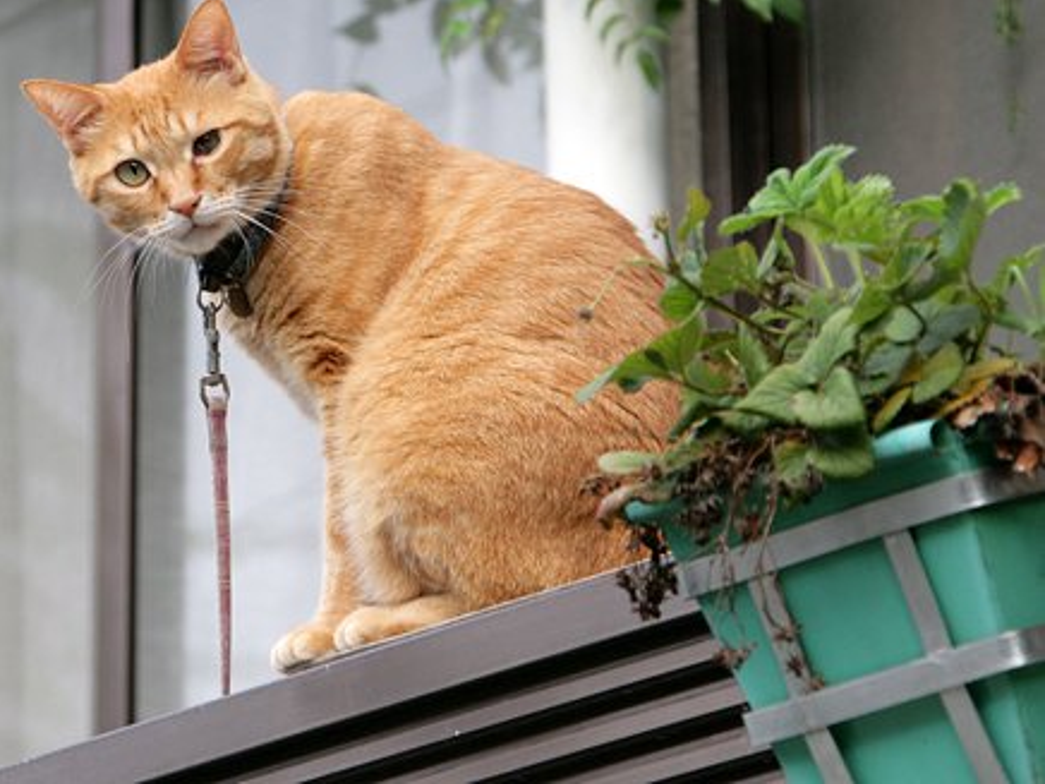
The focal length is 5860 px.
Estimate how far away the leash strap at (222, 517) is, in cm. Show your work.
Opposite edges: (212, 292), (220, 689)
Actual size ≈ 18.1 cm
Size in the image = sqrt((220 - 212)^2 + (689 - 292)^2) = 397 px
Depth = focal length * actual size / size in the image = 5860 * 18.1 / 397 = 267.2 cm
